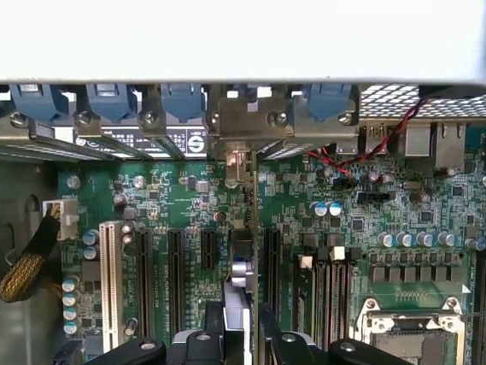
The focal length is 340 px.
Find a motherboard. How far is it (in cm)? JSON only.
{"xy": [368, 248], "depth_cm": 22.1}
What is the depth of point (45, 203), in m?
0.191
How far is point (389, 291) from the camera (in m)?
0.223
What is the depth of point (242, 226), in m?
0.217
